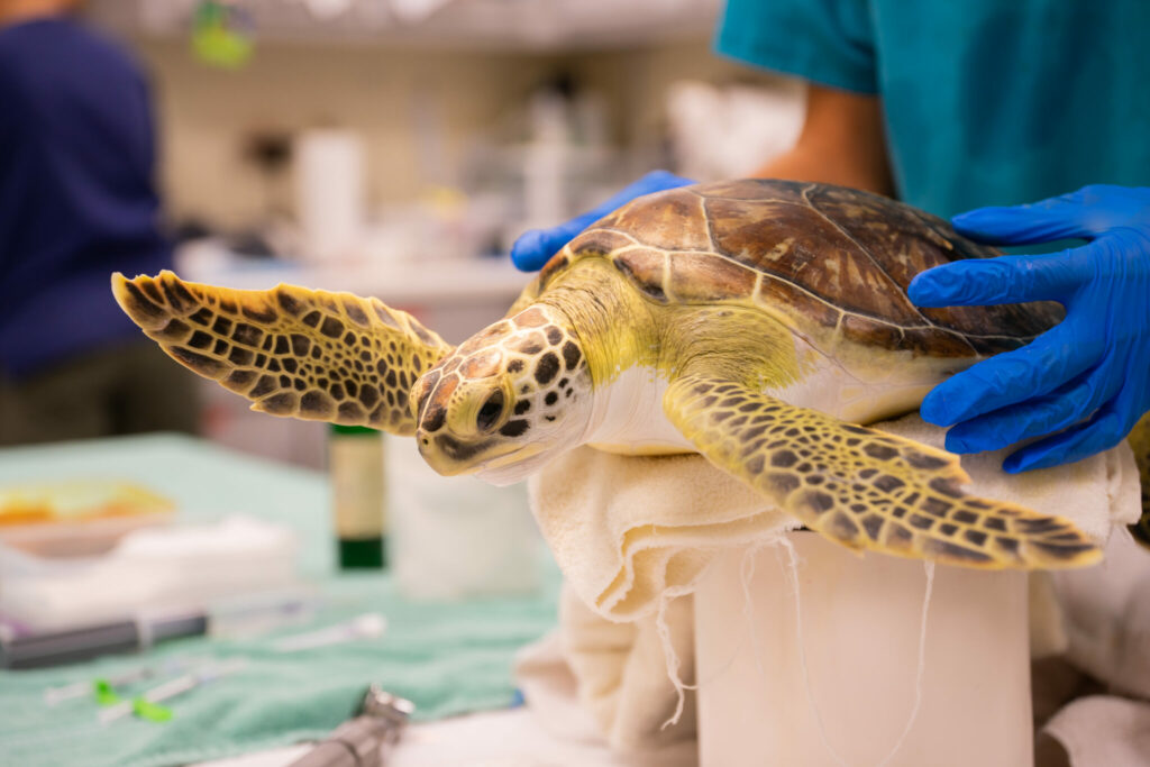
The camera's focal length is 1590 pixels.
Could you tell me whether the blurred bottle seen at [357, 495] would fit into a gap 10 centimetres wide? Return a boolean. True
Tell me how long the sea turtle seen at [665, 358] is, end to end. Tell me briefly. About 53.1 centimetres.
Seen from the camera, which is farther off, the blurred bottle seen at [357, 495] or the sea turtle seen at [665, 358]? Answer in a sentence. The blurred bottle is deeper.
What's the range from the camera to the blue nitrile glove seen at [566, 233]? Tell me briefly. Looks like 107.6 centimetres.
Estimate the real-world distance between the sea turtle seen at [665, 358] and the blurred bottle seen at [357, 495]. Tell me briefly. Straight line: 65.2 centimetres.
